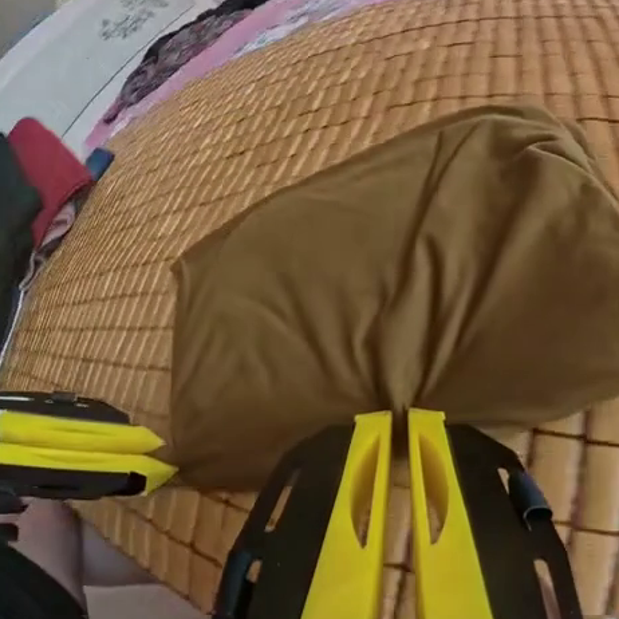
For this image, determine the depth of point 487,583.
Approximately 5.0cm
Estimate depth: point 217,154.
Approximately 46.6cm
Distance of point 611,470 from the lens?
Approximately 11.1cm
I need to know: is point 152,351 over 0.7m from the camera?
No
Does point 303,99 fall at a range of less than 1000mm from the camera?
Yes
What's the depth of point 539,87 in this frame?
Approximately 25.0cm
